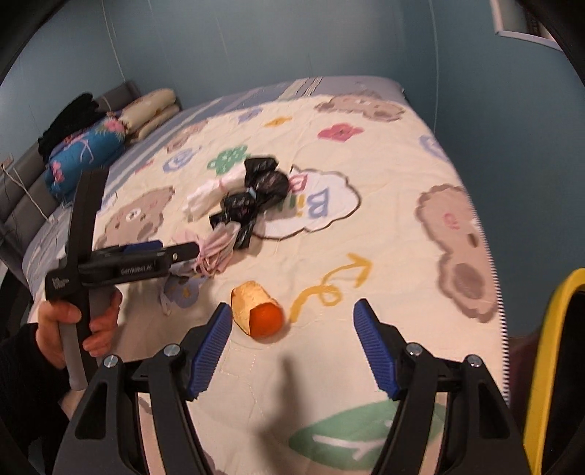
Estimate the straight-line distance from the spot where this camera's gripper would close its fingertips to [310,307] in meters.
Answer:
0.059

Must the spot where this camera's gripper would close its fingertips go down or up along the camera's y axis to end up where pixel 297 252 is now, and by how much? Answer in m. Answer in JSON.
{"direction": "up", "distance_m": 0.033}

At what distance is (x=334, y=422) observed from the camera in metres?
0.117

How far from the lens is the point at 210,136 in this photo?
0.547 meters

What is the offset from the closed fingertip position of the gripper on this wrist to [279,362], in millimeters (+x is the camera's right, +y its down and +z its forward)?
(-12, 52, 31)

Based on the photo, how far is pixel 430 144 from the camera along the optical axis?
0.318m

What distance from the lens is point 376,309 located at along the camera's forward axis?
16.7cm

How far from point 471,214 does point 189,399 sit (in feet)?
1.028

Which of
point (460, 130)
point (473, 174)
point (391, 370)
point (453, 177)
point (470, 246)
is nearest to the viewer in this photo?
point (391, 370)

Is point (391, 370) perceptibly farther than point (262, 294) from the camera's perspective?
No

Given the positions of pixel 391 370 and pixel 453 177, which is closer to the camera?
pixel 391 370

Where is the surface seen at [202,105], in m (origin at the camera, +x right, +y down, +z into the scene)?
(-0.706, -1.121, 1.402)

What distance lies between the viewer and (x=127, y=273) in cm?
14.5

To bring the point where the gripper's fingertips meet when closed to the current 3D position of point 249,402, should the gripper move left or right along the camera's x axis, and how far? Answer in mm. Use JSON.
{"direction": "left", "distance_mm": 34}

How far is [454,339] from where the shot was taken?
0.426 feet

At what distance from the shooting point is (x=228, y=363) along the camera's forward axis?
0.168 metres

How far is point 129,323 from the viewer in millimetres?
215

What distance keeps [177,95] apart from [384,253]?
2.204 meters

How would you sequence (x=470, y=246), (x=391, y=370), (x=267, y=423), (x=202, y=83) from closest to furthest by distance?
(x=391, y=370)
(x=267, y=423)
(x=470, y=246)
(x=202, y=83)

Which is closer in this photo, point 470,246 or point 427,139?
point 470,246

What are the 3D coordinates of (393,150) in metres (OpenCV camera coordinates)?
(0.162, -0.157, 0.310)

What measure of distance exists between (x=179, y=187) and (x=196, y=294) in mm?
275

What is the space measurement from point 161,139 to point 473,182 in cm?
159.9

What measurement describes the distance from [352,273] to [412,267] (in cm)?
5.6

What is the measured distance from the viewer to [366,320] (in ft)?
0.324

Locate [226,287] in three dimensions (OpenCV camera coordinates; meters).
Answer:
(-0.069, 0.040, 0.226)

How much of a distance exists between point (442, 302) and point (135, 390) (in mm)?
208
